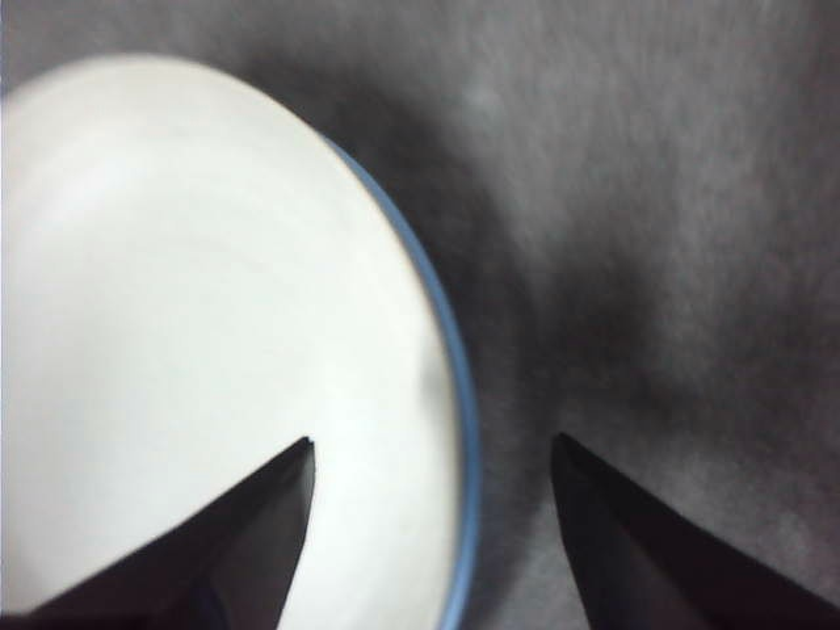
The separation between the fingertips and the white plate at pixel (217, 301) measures 95 mm.
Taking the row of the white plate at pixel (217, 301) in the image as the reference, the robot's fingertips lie below it.
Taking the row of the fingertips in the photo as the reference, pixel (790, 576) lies below it.
